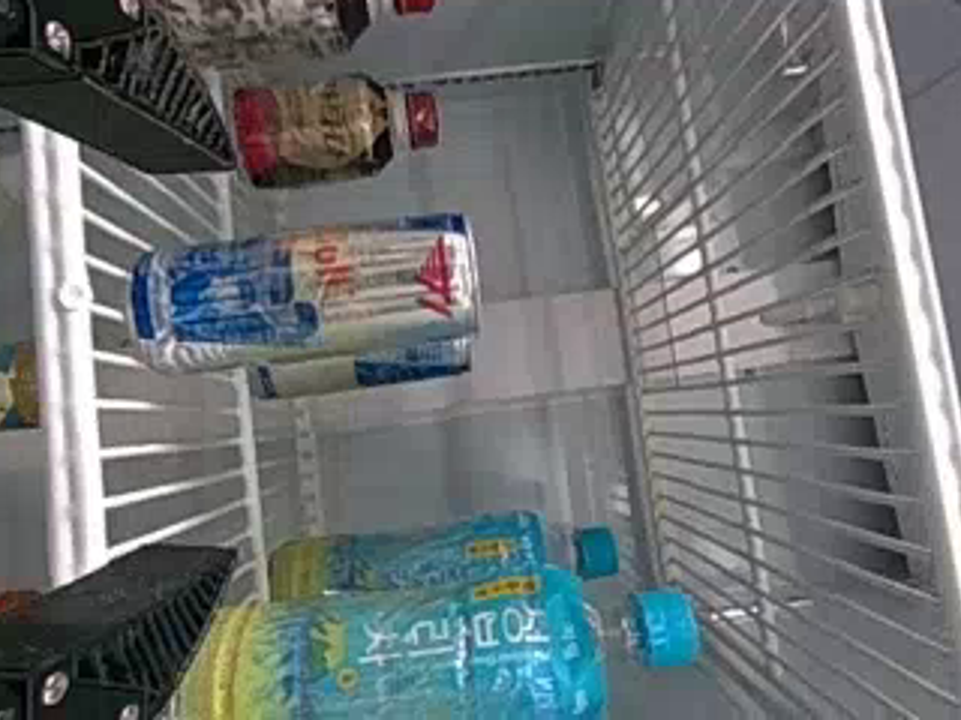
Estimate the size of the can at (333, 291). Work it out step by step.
Physical span ~ 13.1 cm
Opposite edges: (130, 315), (476, 275)
Span in the image = sqrt((476 - 130)**2 + (315 - 275)**2) = 348 px
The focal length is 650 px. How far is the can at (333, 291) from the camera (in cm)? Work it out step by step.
Distance = focal length * physical span / span in the image = 650 * 13.1 / 348 = 24.5 cm
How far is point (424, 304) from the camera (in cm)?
25.3
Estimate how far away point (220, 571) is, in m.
0.160
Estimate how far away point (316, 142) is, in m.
0.407
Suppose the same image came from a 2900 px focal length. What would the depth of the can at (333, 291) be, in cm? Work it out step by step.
Distance = focal length * physical span / span in the image = 2900 * 13.1 / 348 = 109.2 cm
